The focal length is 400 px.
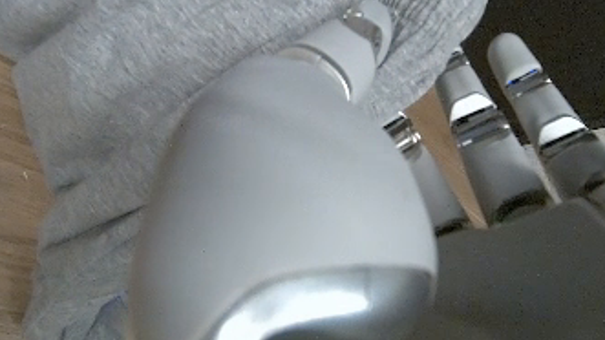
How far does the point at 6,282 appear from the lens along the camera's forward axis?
8.93 inches

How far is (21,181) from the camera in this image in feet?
0.76

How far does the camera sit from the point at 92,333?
0.23m

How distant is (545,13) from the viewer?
0.52 m

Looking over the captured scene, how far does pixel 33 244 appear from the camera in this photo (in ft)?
0.78

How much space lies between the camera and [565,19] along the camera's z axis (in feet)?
1.73
